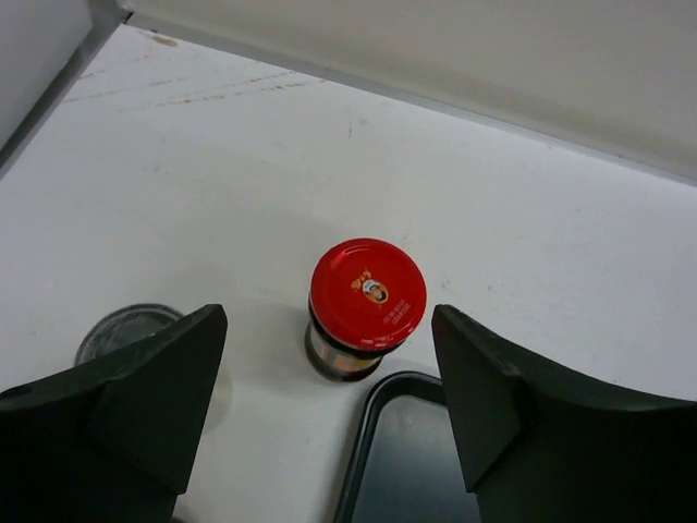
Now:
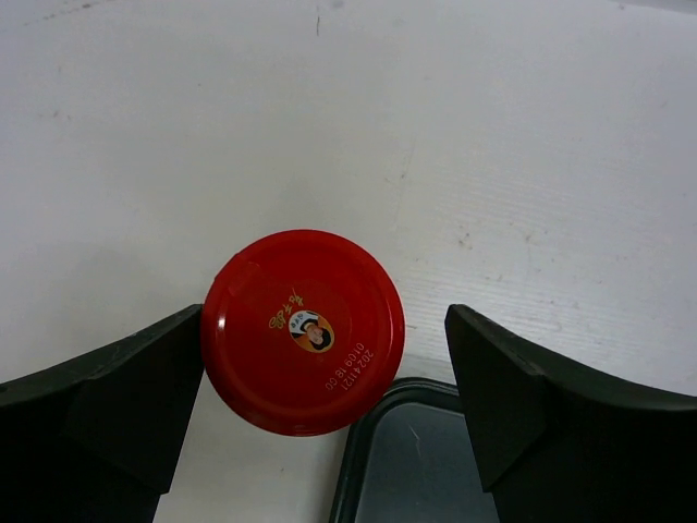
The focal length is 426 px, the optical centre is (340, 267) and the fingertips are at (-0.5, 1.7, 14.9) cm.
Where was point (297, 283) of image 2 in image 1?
[368, 265]
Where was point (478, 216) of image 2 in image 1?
[456, 270]
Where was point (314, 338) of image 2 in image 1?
[377, 295]
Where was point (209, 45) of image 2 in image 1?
[272, 136]
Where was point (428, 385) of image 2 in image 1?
[420, 376]
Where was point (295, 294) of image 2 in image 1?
[367, 271]
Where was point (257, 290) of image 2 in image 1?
[341, 266]
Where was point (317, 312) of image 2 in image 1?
[379, 281]
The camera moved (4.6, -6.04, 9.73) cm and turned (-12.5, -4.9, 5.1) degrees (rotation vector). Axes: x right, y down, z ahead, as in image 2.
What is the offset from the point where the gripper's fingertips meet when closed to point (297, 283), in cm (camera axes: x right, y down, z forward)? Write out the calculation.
Match in image 1: (368, 265)
Lens distortion: small
Corrected for the turn = (368, 265) rotated by (12.5, 4.9, -5.1) degrees = (402, 166)
Disparity in y = 166 - 283 = -117 px
Pixels from centre = 166 - 267 = -101 px
Depth = (focal length * move down - pixels from centre * move ahead) / disparity = (426 * (-6.04) - (-101) * 9.73) / (-117) = (-2573.04 - (-982.73)) / (-117) = -1590.31 / (-117) = 13.6 cm
Right of the camera = (x - centre x) * depth / focal length = (297 - 340) * 13.6 / 426 = -1.4 cm
Down from the camera = (y - centre y) * depth / focal length = (283 - 267) * 13.6 / 426 = 0.5 cm
From the fingertips = (right, down, depth) - fingertips = (-1.4, 0.5, 13.6) - (-0.5, 1.7, 14.9) = (-0.9, -1.2, -1.3) cm
Between the fingers? maybe
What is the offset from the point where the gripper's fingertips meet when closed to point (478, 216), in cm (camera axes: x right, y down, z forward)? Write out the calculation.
Match in image 1: (456, 270)
Lens distortion: small
Corrected for the turn = (456, 270) rotated by (12.5, 4.9, -5.1) degrees = (495, 162)
Disparity in y = 162 - 216 = -54 px
Pixels from centre = 162 - 267 = -105 px
Depth = (focal length * move down - pixels from centre * move ahead) / disparity = (426 * (-6.04) - (-105) * 9.73) / (-54) = (-2573.04 - (-1021.65)) / (-54) = -1551.39 / (-54) = 28.7 cm
Right of the camera = (x - centre x) * depth / focal length = (478 - 340) * 28.7 / 426 = 9.3 cm
Down from the camera = (y - centre y) * depth / focal length = (216 - 267) * 28.7 / 426 = -3.4 cm
From the fingertips = (right, down, depth) - fingertips = (9.3, -3.4, 28.7) - (-0.5, 1.7, 14.9) = (9.8, -5.1, 13.8) cm
Between the fingers? no
